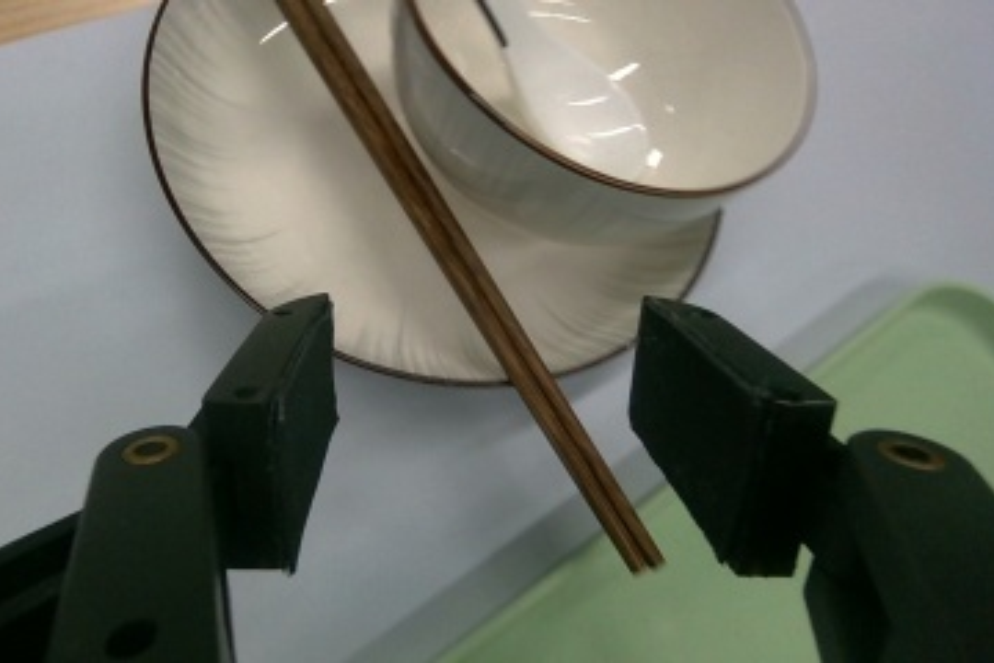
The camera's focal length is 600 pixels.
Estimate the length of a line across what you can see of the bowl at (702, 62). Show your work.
Actual span ~ 10.1 cm
Edge pixels: (410, 121), (807, 121)
Apparent span = 807 - 410 = 397 px
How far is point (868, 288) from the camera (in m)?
0.234
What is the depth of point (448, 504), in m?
0.176
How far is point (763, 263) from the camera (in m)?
0.227
